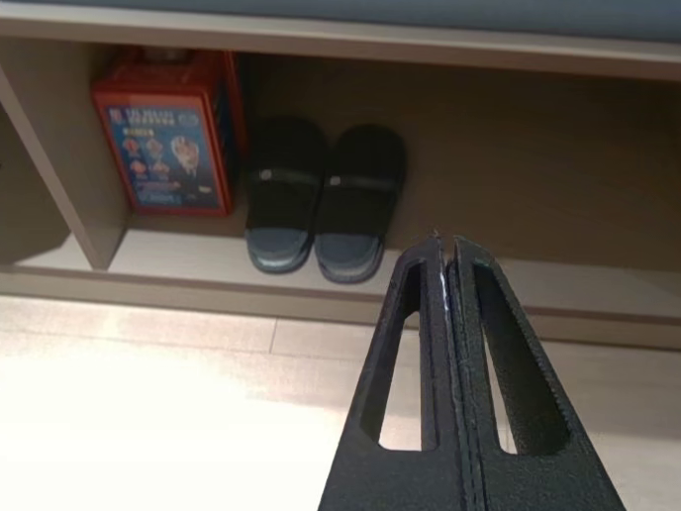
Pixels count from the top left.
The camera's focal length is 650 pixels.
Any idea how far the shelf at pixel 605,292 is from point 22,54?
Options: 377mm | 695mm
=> 695mm
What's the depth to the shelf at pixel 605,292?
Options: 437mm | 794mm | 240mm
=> 794mm
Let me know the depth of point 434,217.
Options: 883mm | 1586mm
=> 883mm
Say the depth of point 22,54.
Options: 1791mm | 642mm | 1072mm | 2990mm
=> 642mm
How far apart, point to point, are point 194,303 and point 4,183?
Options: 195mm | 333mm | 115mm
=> 333mm
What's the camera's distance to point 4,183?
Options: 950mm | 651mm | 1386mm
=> 950mm
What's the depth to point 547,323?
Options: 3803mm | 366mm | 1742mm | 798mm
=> 798mm
